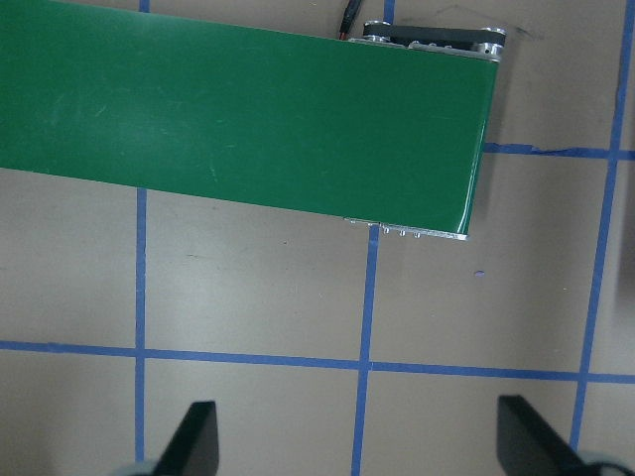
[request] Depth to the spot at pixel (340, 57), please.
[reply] 394 mm.
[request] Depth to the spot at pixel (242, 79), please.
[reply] 398 mm.
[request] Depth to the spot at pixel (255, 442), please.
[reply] 516 mm.
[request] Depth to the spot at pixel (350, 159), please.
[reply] 403 mm.
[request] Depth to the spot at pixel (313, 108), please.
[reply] 399 mm.
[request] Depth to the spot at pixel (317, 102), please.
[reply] 399 mm.
